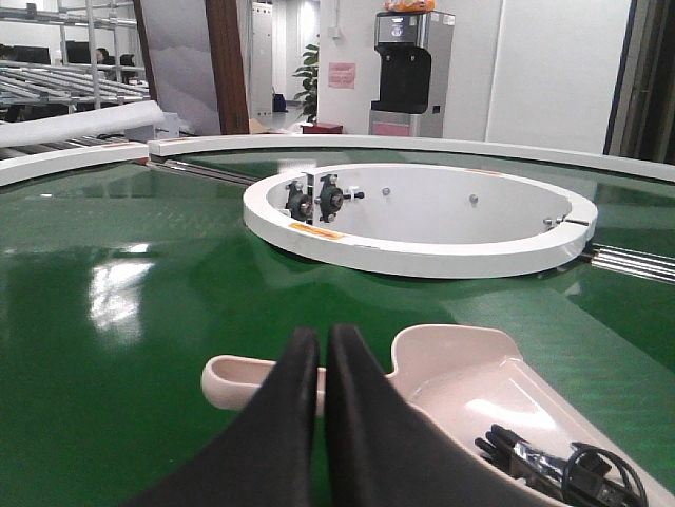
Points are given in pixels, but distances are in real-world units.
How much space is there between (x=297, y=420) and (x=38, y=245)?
74.1cm

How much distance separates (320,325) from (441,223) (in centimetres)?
73.3

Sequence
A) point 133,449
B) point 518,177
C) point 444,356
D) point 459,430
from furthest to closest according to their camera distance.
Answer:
point 518,177, point 444,356, point 459,430, point 133,449

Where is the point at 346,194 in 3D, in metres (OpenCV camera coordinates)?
(0.053, -0.080, 1.152)

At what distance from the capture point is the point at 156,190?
1.046 meters

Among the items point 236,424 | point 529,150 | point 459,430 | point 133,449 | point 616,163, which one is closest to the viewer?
point 236,424

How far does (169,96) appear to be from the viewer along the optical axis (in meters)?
2.176

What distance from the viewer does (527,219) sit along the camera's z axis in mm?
1038

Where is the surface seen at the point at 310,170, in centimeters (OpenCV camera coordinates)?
(-2.6, -12.9, 111.4)

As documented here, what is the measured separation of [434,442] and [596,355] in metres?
0.488

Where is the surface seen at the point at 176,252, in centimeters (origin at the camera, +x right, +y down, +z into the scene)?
(-19.8, 3.0, 70.8)

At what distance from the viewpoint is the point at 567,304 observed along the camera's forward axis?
59.5cm

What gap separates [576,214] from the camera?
0.826 m

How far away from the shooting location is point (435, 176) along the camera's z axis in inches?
47.13

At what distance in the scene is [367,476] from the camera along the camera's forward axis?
0.223 ft

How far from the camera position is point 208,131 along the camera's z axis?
209.1cm

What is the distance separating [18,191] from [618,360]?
1.006 m

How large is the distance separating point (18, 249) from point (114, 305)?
24.3 centimetres

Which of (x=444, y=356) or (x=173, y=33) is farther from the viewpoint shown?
(x=173, y=33)

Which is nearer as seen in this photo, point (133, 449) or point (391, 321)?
point (133, 449)

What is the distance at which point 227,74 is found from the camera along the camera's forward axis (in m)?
1.952

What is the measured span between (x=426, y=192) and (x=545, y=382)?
2.598ft
